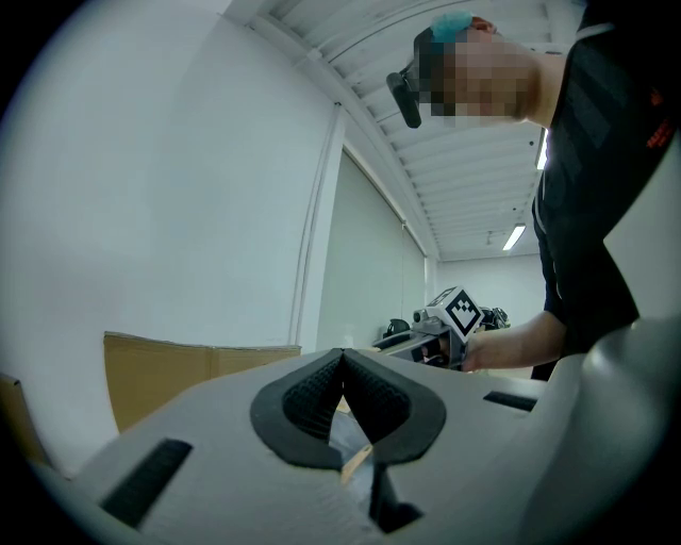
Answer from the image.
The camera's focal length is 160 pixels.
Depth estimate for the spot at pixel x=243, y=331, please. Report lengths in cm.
44.6 centimeters.
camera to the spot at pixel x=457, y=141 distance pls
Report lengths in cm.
Estimated at 132.0 centimeters.
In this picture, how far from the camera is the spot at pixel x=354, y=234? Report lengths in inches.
Estimated at 55.1 inches.
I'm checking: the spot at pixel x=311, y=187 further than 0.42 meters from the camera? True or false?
True.
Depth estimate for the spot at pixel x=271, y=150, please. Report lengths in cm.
I'd estimate 57.5 centimeters.
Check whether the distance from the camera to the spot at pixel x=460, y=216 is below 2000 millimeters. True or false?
False.
